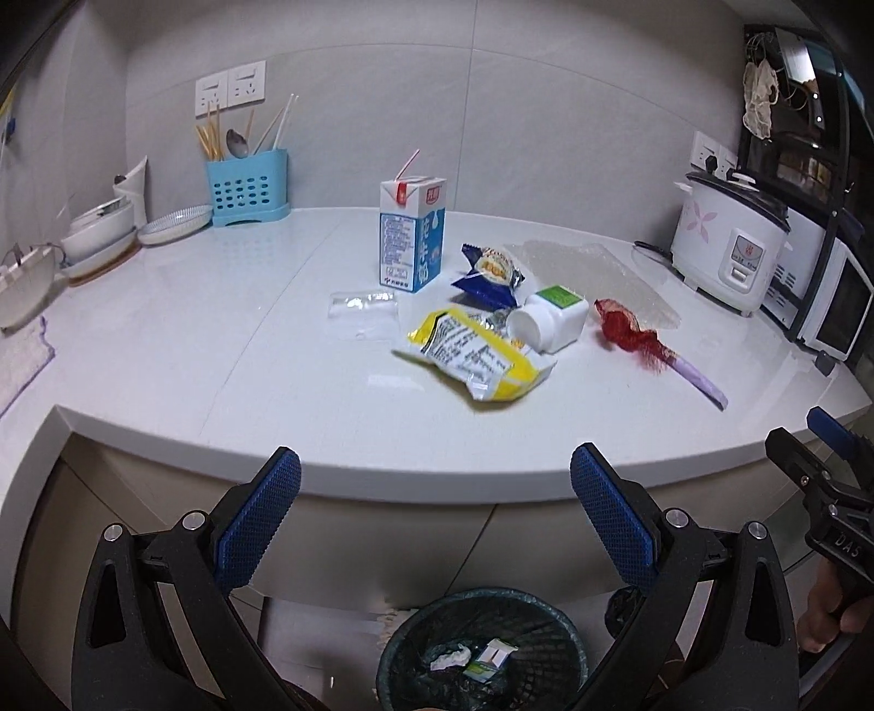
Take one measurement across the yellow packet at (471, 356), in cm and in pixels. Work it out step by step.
True span: about 9.2 cm
Edge pixels: (419, 327), (530, 389)
Apparent span = sqrt((530 - 419)^2 + (389 - 327)^2) = 127 px
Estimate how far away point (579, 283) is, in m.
0.380
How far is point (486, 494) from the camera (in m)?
0.192
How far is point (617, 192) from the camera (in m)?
0.562
